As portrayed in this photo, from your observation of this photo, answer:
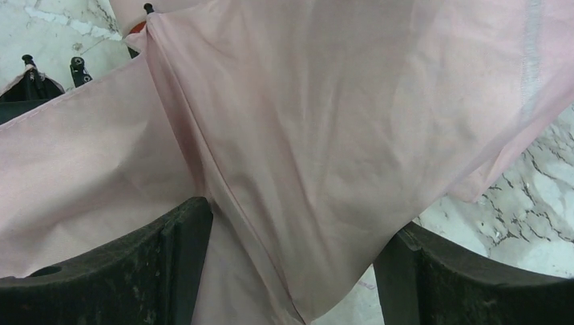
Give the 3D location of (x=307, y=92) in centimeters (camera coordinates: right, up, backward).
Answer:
(0.6, 2.2, -10.9)

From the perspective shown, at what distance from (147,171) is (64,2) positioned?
0.15 metres

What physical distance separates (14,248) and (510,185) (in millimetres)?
241

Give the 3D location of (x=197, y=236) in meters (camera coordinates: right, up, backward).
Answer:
(-0.034, -0.028, -0.132)

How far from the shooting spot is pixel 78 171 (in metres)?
0.12

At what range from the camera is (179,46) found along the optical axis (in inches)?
5.04

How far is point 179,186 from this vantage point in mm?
135

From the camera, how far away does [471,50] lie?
90 millimetres

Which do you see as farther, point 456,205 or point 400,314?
point 456,205

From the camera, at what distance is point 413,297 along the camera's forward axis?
0.09 metres

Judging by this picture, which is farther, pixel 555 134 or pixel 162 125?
pixel 555 134

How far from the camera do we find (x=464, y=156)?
94mm

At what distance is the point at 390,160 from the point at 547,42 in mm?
51

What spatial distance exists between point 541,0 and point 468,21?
19 mm

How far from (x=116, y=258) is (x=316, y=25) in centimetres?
8.4

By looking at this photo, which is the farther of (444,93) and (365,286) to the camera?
(365,286)

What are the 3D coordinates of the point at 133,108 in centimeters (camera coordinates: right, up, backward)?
(-5.5, 1.9, -12.6)

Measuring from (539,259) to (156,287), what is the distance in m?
0.21

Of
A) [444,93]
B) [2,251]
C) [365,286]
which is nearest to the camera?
[444,93]

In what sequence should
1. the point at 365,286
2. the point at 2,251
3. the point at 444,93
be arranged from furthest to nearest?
the point at 365,286 → the point at 2,251 → the point at 444,93

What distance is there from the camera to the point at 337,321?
195 millimetres

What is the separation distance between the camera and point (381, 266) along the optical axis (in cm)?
11.9

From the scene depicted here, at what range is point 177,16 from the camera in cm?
13.2
